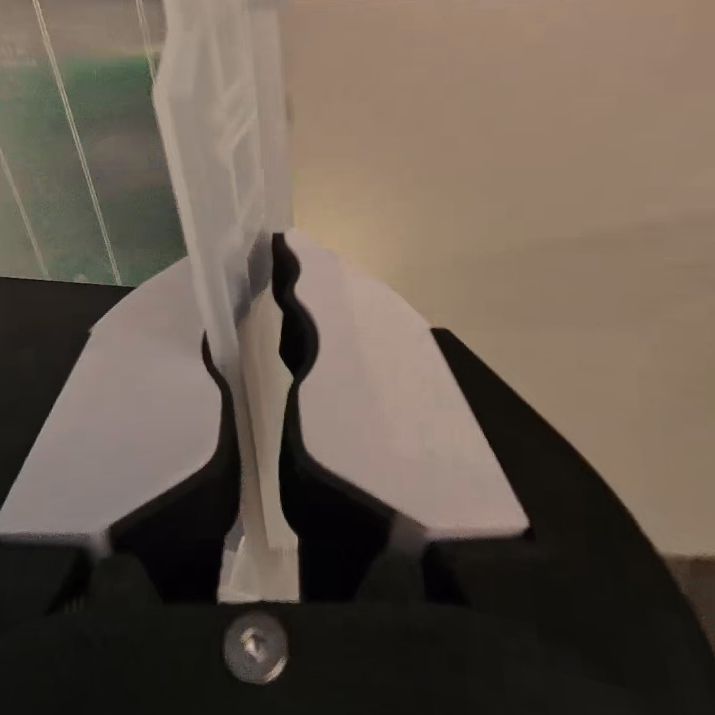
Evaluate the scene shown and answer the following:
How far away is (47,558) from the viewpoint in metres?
0.061

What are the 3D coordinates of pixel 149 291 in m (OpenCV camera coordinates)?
(-0.042, -0.014, 0.100)

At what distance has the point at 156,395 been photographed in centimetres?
8.1

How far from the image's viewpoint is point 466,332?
563mm

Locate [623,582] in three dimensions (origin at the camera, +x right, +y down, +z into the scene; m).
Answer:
(0.028, 0.023, 0.070)

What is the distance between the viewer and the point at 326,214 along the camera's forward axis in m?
0.501

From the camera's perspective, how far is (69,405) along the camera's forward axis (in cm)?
7.7

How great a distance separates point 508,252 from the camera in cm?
54.1

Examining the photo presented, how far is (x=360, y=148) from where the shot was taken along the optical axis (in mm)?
485

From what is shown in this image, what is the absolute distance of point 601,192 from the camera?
533 millimetres

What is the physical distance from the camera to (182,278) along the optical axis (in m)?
0.105
